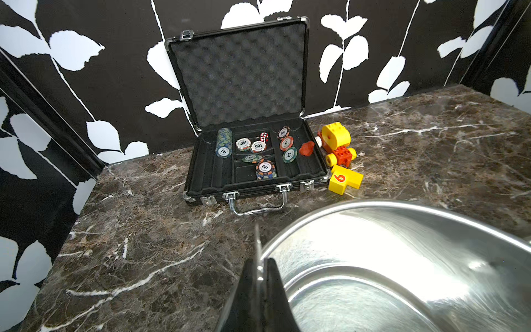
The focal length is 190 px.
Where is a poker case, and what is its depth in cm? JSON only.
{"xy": [240, 68], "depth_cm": 42.5}
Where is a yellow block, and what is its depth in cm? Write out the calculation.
Position in the image: (336, 135)
Endpoints: (324, 139), (348, 131)
Apparent size = √((348 - 324)² + (139 - 131)²) = 25 px
True size ≈ 5.3 cm
Distance from the camera = focal length × true size / apparent size = 190 × 5.3 / 25 = 40.3 cm
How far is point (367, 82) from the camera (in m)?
0.56
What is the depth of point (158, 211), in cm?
39.2
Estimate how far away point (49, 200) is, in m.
0.41
